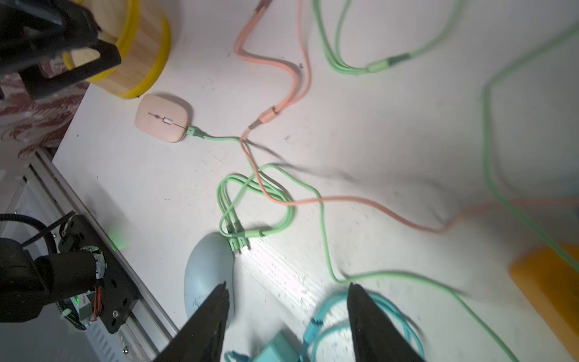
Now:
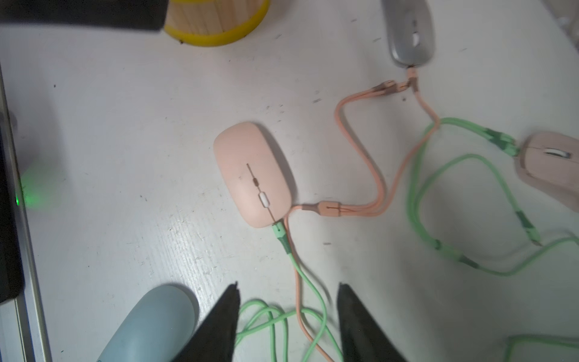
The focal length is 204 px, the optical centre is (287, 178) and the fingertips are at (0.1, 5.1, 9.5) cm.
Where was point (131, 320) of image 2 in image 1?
[190, 261]
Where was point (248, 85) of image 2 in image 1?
[184, 84]
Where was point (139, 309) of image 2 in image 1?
[192, 254]
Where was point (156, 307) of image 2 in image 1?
[200, 247]
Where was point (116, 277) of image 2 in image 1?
[178, 253]
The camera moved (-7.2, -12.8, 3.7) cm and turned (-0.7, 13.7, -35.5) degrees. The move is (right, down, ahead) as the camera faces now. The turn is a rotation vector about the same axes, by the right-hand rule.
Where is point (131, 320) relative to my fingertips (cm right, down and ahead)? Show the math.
Match in image 1: (190, 261)
Lens distortion: small
With the camera's turn undone = (190, 261) rotated by (0.7, -13.7, 35.5) degrees = (86, 172)
Disparity in y = 172 - 320 = -148 px
Pixels from centre = 172 - 178 = -6 px
Depth = (focal length * move down - pixels from centre * move ahead) / disparity = (204 * (-12.8) - (-6) * 3.7) / (-148) = (-2611.2 - (-22.2)) / (-148) = -2589 / (-148) = 17.5 cm
Right of the camera ~ -13.5 cm
Down from the camera ~ 11.4 cm
From the fingertips = (right, down, depth) - fingertips = (-13.5, 11.4, 17.5) - (0.1, 5.1, 9.5) = (-13.6, 6.3, 8.0) cm
Is that point where the fingertips would close? no
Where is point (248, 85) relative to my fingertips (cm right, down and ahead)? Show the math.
Match in image 1: (184, 84)
Lens distortion: small
With the camera's turn undone = (184, 84) rotated by (0.7, -13.7, 35.5) degrees = (206, 6)
Disparity in y = 6 - 85 = -79 px
Pixels from centre = 6 - 178 = -172 px
Depth = (focal length * move down - pixels from centre * move ahead) / disparity = (204 * (-12.8) - (-172) * 3.7) / (-79) = (-2611.2 - (-636.4)) / (-79) = -1974.8 / (-79) = 25.0 cm
Right of the camera ~ -4.8 cm
Down from the camera ~ -10.7 cm
From the fingertips = (right, down, depth) - fingertips = (-4.8, -10.7, 25.0) - (0.1, 5.1, 9.5) = (-4.9, -15.8, 15.5) cm
Is that point where the fingertips would close? no
